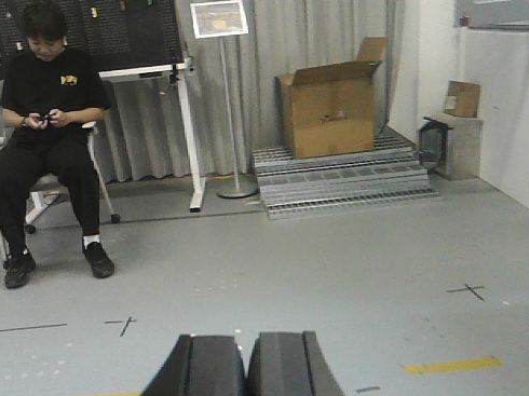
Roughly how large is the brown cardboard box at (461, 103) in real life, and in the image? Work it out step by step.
True size ≈ 19.1 cm
Edges: (459, 115), (465, 82)
Apparent size = √((465 − 459)² + (115 − 82)²) = 34 px
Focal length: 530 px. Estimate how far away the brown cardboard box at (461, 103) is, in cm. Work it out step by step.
Depth = focal length × true size / apparent size = 530 × 19.1 / 34 = 297.7 cm
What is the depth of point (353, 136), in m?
3.25
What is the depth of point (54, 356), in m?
1.86
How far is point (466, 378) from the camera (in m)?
1.56
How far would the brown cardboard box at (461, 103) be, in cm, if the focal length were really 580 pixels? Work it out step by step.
Depth = focal length × true size / apparent size = 580 × 19.1 / 34 = 325.8 cm
